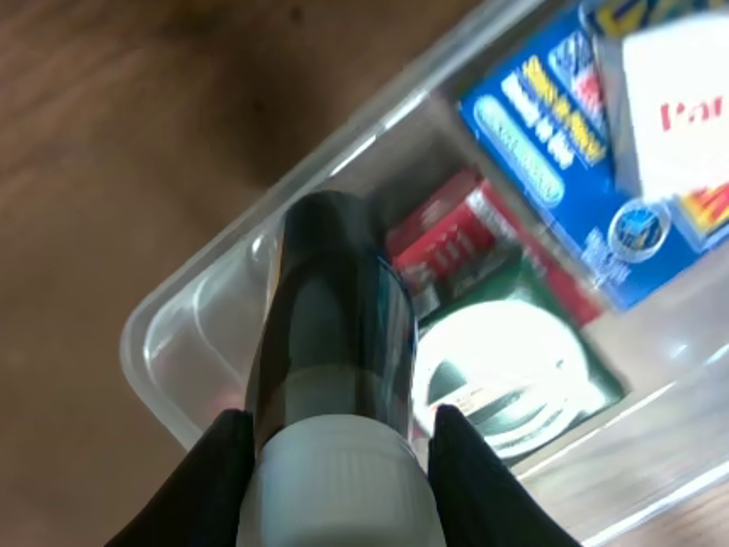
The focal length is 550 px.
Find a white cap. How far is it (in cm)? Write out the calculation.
Location: (339, 493)
Opposite edges: (252, 480), (425, 480)
Size in the image = 425 − 252 = 173 px
True size ≈ 2.4 cm
Distance from the camera = focal length × true size ÷ size in the image = 550 × 2.4 ÷ 173 = 7.6 cm
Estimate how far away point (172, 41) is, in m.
0.221
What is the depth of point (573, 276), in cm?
20.1
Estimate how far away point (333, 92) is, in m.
0.221
